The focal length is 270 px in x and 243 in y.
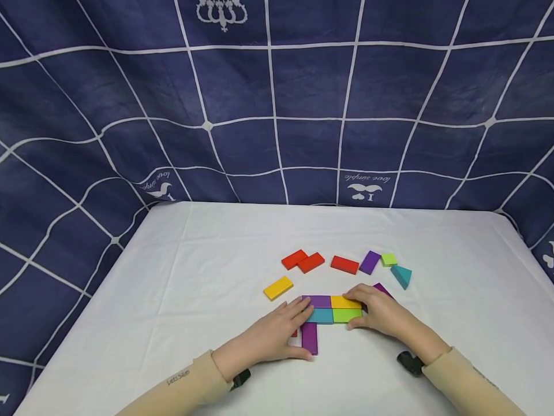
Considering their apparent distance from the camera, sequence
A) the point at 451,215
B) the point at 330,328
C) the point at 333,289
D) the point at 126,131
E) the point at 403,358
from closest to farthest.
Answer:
the point at 403,358
the point at 330,328
the point at 333,289
the point at 126,131
the point at 451,215

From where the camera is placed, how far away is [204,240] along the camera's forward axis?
27.76 inches

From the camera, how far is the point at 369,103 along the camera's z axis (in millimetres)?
541

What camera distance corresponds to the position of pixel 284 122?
2.005ft

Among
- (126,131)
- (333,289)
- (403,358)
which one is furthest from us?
(126,131)

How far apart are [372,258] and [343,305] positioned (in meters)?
0.152

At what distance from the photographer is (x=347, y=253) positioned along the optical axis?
0.626m

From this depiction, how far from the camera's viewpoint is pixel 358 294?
505 mm

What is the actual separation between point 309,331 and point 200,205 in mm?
496

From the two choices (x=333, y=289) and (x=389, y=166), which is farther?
(x=389, y=166)

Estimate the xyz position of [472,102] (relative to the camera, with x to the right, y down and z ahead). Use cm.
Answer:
(36.8, -22.0, 48.1)

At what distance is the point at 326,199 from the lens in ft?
2.616

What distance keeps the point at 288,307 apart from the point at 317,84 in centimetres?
48.9

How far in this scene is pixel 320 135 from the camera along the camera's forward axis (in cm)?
61.2

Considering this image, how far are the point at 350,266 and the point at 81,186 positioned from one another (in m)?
0.634

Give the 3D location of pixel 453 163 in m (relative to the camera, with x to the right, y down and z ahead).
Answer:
(0.402, -0.113, 0.586)

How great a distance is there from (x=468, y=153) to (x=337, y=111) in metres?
0.308

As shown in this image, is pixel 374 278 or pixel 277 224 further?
pixel 277 224

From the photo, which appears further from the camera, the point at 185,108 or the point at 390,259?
the point at 390,259

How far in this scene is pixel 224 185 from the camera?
763 mm

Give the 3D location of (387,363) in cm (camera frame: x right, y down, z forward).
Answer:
(19.5, 30.5, 45.8)

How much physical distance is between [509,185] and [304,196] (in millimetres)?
527

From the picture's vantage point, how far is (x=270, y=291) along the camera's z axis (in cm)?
57.4
